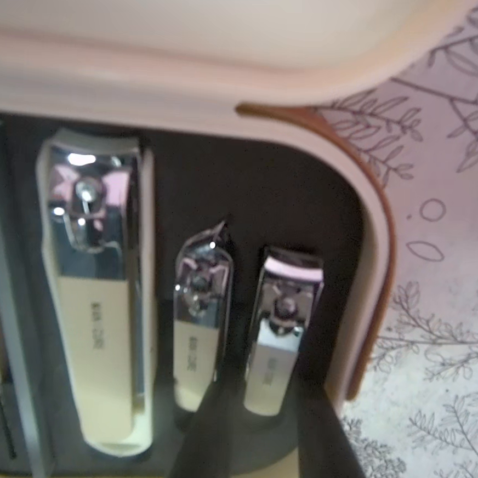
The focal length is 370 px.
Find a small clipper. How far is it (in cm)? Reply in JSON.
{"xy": [293, 273], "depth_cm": 8.2}
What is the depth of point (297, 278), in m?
0.083
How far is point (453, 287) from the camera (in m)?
0.102
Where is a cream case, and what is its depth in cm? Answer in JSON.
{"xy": [161, 4], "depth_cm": 6.5}
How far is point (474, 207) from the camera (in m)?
0.092
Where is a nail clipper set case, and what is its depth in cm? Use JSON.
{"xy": [85, 177], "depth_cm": 6.4}
